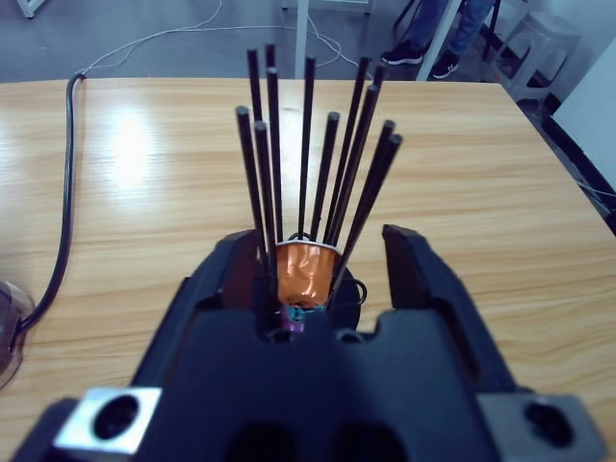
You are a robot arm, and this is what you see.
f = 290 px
> Quick one: pixel column 375, row 215 nearer the lens than the orange capsule seen at column 307, row 273?
a) No b) Yes
a
> Guess how far pixel column 454, row 233 is from the lens.
a) 31.9 cm b) 18.1 cm
a
> Estimate how far from the lens pixel column 506, row 303 is.
a) 28.1 cm b) 19.5 cm
a
> Give me the depth of pixel column 486, row 156.
a) 39.5 cm b) 74.9 cm c) 142.1 cm
a
> How far would I have to move to get from pixel column 287, row 30 to the orange capsule seen at column 307, row 273 in a straight line?
a) 253.5 cm b) 802.2 cm c) 1427.1 cm d) 451.0 cm
a
> Estimate the distance between the camera and pixel column 598, row 320.
a) 28.2 cm b) 13.0 cm
a
> Compare the depth of pixel column 516, row 92 and pixel column 287, row 30; which is closer to the camera?
a) pixel column 287, row 30 b) pixel column 516, row 92
b
